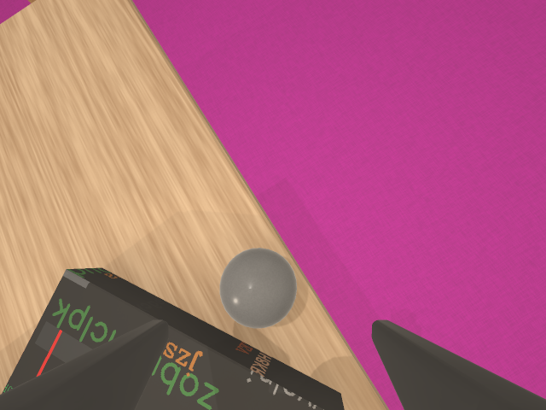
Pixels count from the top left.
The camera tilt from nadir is 14 degrees.
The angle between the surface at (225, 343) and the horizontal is 90 degrees.
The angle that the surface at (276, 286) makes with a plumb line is 53 degrees.
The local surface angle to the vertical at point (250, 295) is 82 degrees.
